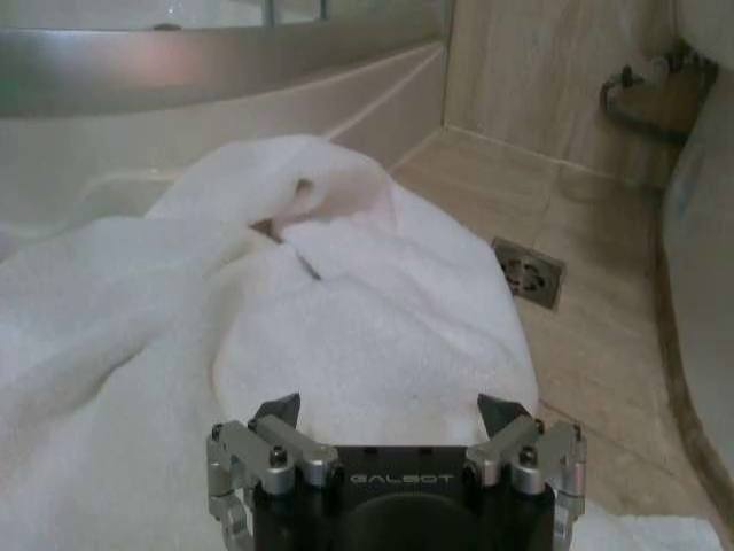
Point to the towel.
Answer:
(344, 311)

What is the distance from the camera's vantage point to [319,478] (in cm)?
13.5
